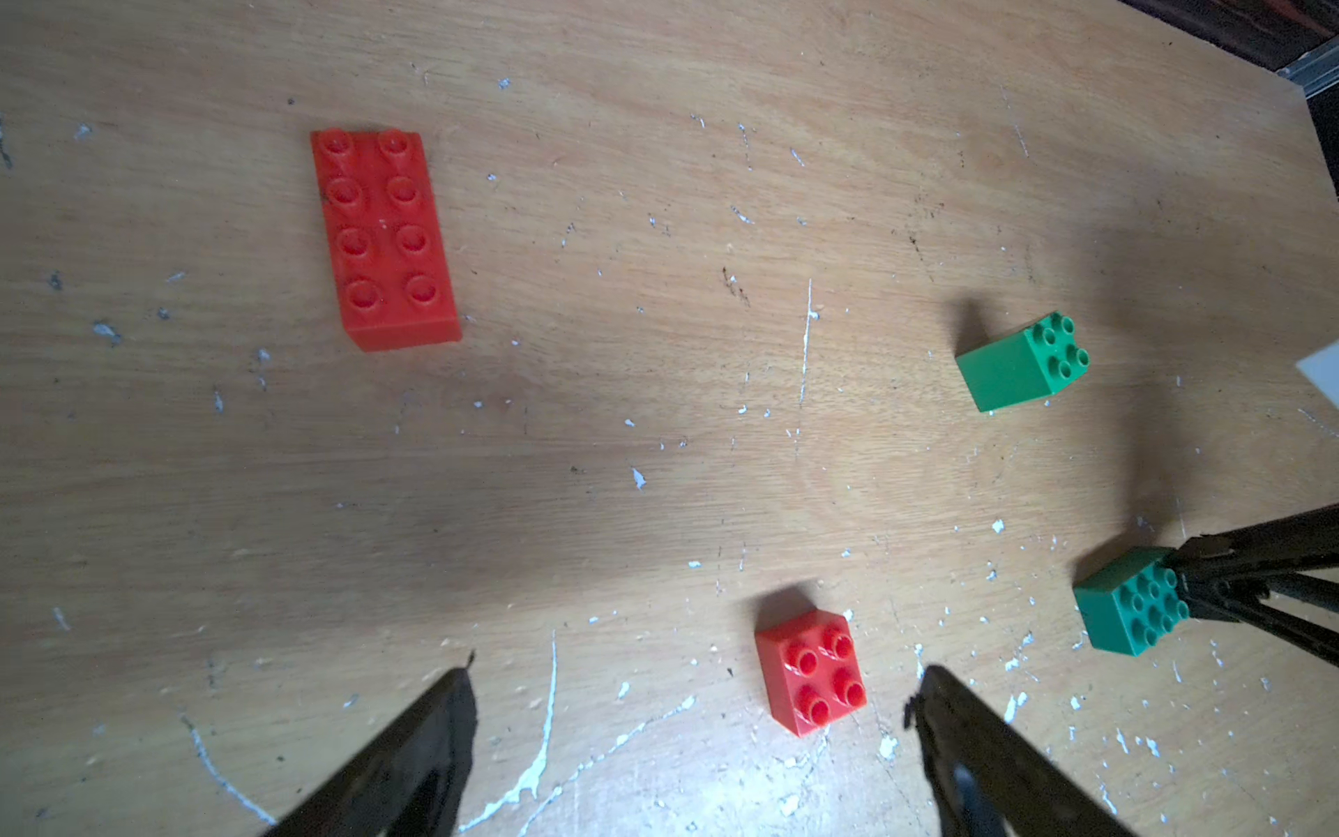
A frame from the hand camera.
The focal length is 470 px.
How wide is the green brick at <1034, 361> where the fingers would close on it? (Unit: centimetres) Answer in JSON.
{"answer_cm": 3.1}
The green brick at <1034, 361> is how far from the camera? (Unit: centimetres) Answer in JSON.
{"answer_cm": 22.3}
